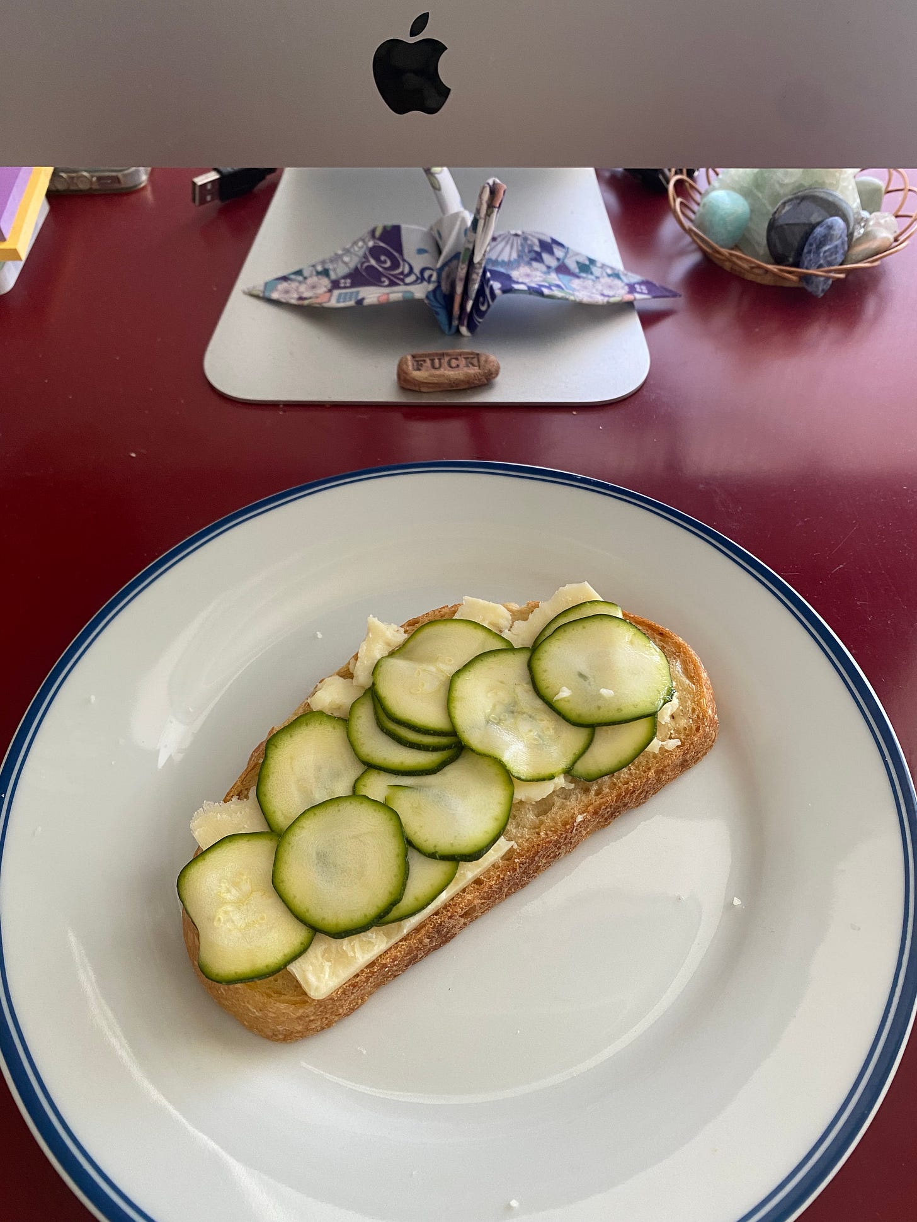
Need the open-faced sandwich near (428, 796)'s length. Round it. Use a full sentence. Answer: The length of the open-faced sandwich near (428, 796) is about 0.16 m.
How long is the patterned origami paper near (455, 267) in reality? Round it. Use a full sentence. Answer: Taking its longest dimension, the patterned origami paper near (455, 267) measures about 0.17 m.
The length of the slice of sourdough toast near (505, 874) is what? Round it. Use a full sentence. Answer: The estimated length of the slice of sourdough toast near (505, 874) is 0.17 m.
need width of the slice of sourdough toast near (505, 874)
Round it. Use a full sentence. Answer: The real width of the slice of sourdough toast near (505, 874) is roughly 0.08 m.
